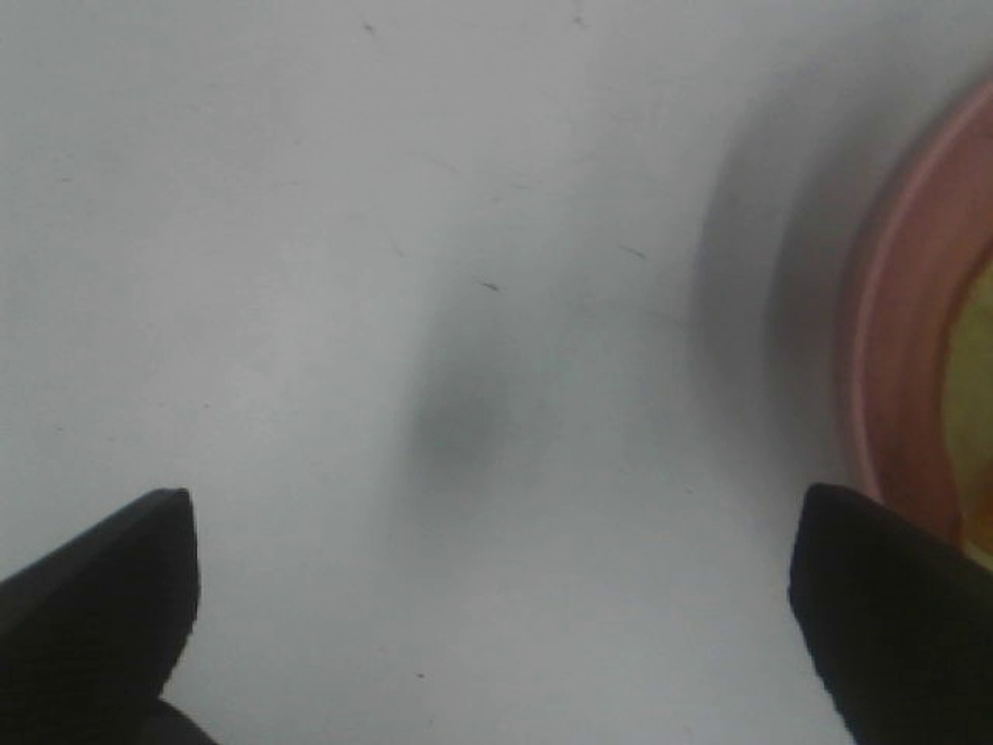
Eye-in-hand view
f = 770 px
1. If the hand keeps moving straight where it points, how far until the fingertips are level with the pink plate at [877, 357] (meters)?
0.104 m
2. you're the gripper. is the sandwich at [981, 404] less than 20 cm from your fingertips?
yes
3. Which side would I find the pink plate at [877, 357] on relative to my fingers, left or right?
right
